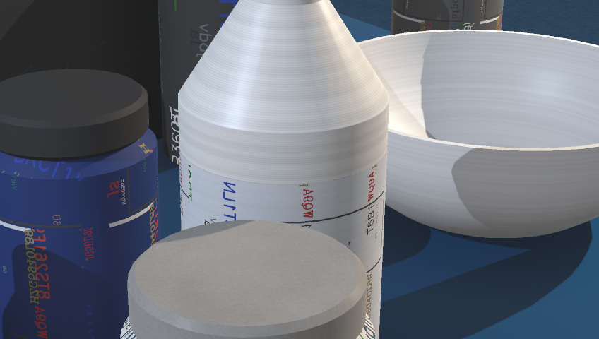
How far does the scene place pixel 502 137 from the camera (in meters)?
0.639

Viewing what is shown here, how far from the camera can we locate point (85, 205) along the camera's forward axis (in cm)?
42.2

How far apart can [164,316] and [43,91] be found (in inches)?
6.51

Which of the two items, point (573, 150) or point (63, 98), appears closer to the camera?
point (63, 98)

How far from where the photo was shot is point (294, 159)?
0.361 meters

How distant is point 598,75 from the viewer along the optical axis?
0.622m

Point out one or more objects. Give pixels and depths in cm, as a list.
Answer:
- bowl (494, 111): 64.5 cm

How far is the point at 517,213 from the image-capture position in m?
0.510

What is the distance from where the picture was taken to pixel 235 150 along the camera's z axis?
0.363 meters

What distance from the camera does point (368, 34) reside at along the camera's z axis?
861 mm

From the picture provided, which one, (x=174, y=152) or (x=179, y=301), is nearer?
(x=179, y=301)

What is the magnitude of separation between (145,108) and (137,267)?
124 mm

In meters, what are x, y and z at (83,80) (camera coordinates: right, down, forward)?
(-0.082, -0.034, 0.452)

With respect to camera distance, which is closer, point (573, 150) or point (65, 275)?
point (65, 275)

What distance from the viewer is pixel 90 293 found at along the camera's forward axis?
17.15 inches

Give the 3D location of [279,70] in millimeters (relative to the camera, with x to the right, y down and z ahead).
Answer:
(-6, -30, 360)

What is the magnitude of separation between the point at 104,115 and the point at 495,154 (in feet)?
0.542

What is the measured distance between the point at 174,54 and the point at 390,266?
15.8 cm
